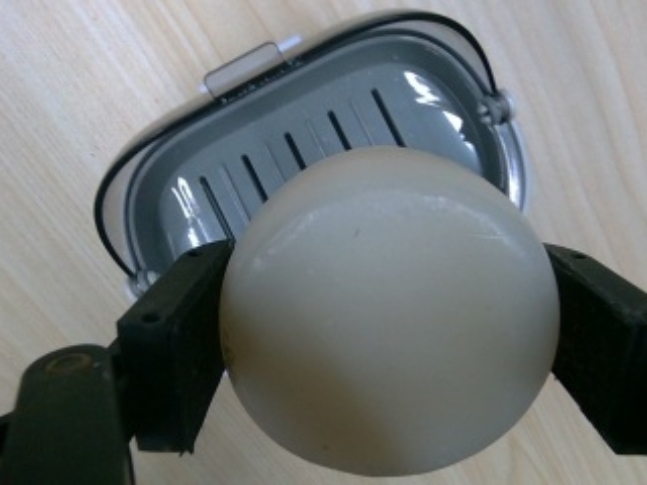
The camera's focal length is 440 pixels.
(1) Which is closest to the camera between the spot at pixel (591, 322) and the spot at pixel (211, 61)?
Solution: spot at pixel (591, 322)
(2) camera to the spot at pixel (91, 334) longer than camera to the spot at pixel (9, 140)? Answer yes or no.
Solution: Yes.
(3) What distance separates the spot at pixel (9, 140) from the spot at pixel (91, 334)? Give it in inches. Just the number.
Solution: 3.3
